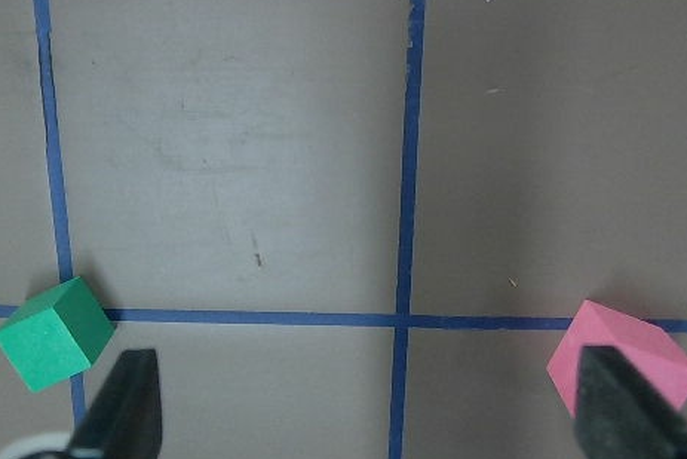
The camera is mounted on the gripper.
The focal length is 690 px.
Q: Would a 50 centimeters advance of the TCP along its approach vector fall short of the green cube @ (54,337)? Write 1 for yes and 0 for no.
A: 0
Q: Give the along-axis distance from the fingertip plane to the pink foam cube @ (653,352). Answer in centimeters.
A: About 25.9 centimeters
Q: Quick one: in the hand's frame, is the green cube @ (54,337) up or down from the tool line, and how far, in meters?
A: Down by 0.114 meters
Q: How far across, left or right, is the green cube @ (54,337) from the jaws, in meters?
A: Left by 0.188 meters
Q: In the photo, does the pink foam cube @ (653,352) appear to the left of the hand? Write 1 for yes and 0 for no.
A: 0
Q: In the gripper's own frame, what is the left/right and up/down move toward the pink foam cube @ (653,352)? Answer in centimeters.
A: Right by 19.2 centimeters; down by 11.7 centimeters
